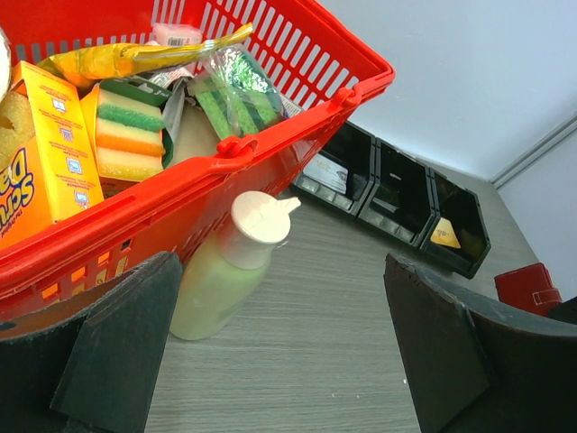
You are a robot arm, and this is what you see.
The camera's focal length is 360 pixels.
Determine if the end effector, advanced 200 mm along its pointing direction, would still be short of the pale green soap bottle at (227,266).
No.
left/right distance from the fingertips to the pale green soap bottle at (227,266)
Left 44 mm.
